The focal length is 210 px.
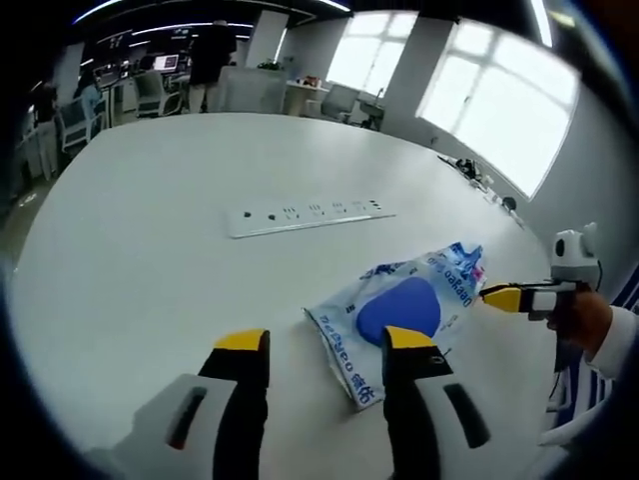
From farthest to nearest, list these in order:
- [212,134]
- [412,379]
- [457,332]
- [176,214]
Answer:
[212,134] → [176,214] → [457,332] → [412,379]

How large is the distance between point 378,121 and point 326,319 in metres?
3.08

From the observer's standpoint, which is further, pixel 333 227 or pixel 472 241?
pixel 472 241

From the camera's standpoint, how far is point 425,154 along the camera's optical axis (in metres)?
1.02

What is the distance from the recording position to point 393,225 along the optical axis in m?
0.35

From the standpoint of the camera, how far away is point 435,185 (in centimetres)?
63.3

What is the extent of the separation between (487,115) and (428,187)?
2040 millimetres

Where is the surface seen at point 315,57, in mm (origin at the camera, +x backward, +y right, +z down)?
(-3521, -252, -4150)

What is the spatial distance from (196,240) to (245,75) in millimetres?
1302

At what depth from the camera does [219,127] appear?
46.8 centimetres

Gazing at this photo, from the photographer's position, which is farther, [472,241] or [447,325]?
[472,241]

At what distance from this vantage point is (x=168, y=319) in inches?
5.43

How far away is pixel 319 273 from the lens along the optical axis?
233 mm

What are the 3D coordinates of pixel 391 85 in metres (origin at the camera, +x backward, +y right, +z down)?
(-2.295, 0.931, -2.150)

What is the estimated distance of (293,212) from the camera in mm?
294

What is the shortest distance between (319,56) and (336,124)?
14.534ft

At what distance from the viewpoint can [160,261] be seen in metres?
0.17

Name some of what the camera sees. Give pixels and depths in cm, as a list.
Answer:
- white-and-blue pouch [399,310]: 20.4 cm
